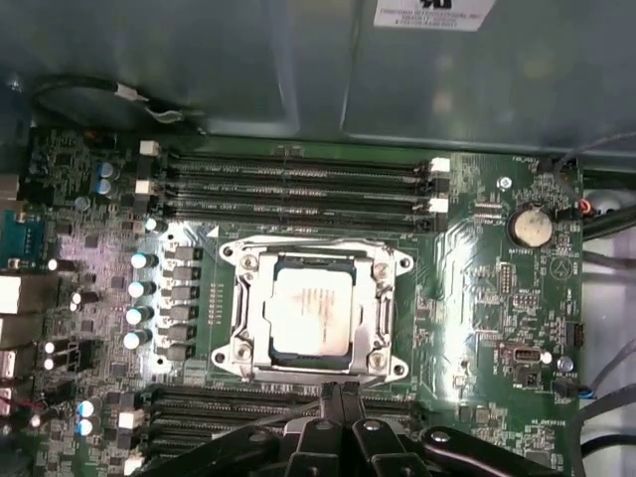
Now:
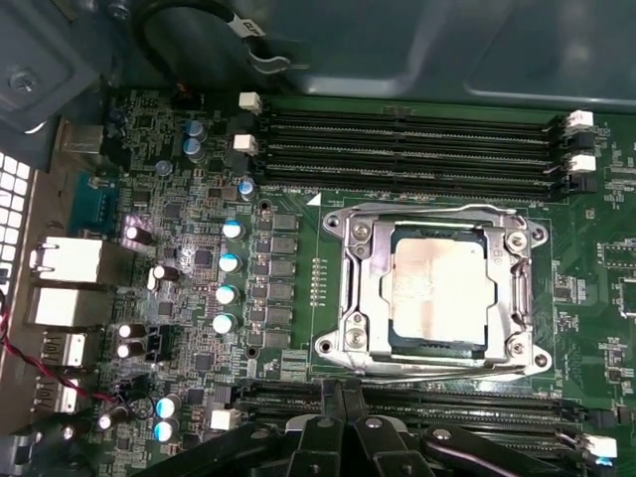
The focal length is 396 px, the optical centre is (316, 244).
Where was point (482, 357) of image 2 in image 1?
[347, 368]
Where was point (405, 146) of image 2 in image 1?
[292, 185]
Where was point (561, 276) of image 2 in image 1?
[423, 299]
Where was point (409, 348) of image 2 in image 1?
[289, 359]
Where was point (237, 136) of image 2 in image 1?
[138, 182]
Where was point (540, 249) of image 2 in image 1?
[405, 276]
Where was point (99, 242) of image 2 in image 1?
[19, 280]
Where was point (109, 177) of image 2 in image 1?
[35, 212]
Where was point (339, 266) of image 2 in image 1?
[232, 291]
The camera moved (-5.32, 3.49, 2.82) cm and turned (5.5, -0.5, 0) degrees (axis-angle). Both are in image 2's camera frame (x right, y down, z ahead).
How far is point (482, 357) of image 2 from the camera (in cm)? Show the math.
In image 1: (347, 368)
Lens distortion: small
With the camera's turn undone = (347, 368) rotated by (-5.5, 0.5, 0) degrees = (352, 411)
Shift in x = 352 - 482 = -130 px
Pixels from centre = 352 - 316 = 36 px
Depth = (focal length * move right - pixels from centre * move ahead) / shift = (396 * (-5.32) - 36 * 2.82) / (-130) = (-2106.72 - 101.52) / (-130) = -2208.24 / (-130) = 17.0 cm
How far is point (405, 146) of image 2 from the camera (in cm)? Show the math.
In image 1: (292, 185)
Lens distortion: small
With the camera's turn undone = (292, 185) rotated by (-5.5, 0.5, 0) degrees = (296, 223)
Shift in x = 296 - 405 = -109 px
Pixels from centre = 296 - 316 = -20 px
Depth = (focal length * move right - pixels from centre * move ahead) / shift = (396 * (-5.32) - (-20) * 2.82) / (-109) = (-2106.72 - (-56.4)) / (-109) = -2050.32 / (-109) = 18.8 cm
